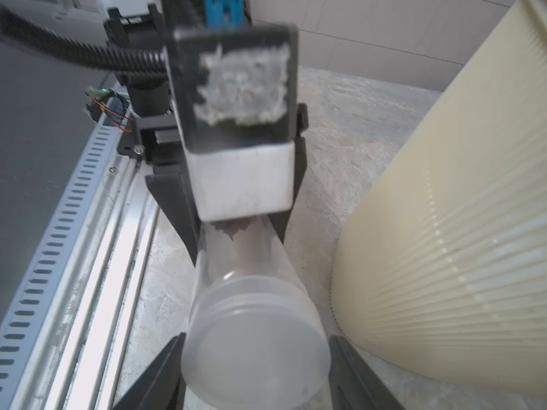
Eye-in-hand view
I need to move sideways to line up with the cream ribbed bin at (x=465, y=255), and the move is 12.3 centimetres right.
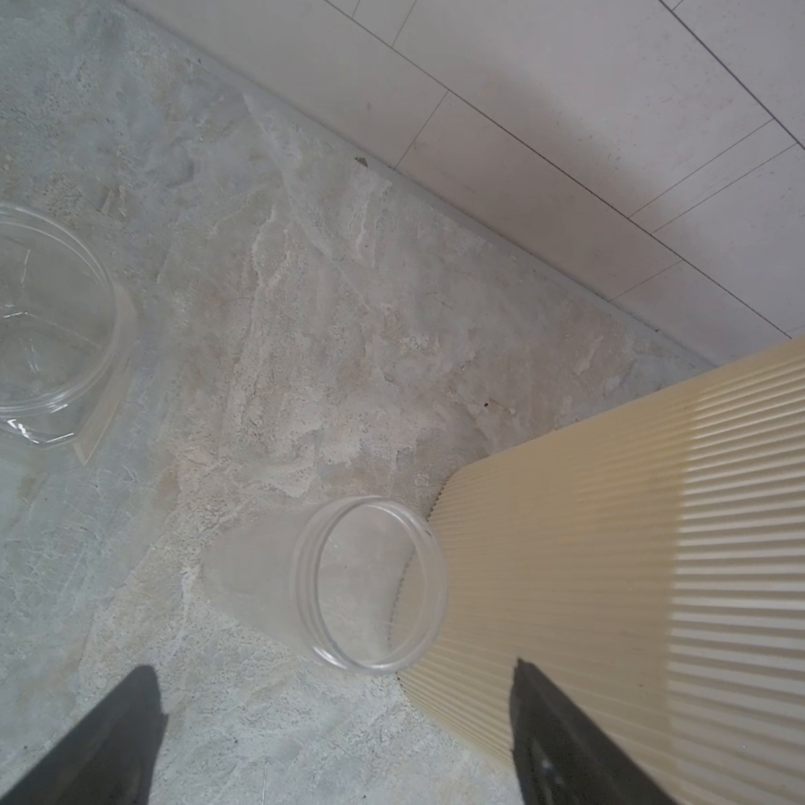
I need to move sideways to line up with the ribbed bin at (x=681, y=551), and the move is 13.1 centimetres right.
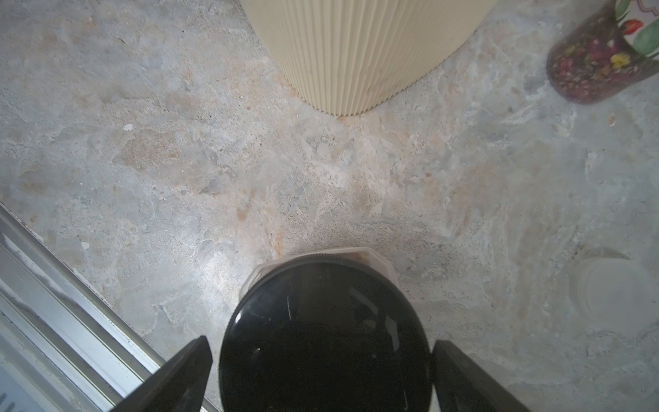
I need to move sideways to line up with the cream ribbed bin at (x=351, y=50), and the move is 1.8 centimetres right.
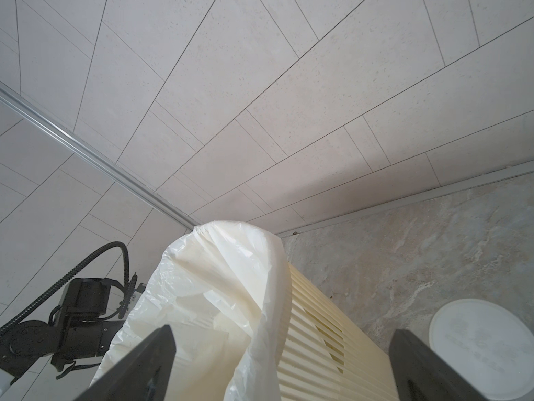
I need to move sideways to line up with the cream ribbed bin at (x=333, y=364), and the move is 4.1 centimetres right.
